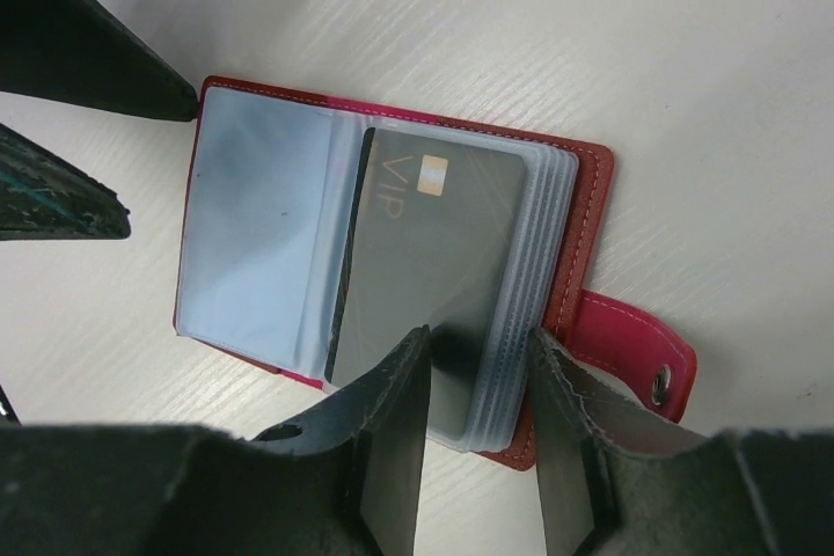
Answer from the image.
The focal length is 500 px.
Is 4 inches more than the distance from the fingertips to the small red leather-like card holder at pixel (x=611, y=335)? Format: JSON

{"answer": true}

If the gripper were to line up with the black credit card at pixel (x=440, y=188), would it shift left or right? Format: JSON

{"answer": "left"}

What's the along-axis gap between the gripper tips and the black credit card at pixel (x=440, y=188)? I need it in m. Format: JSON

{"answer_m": 0.033}

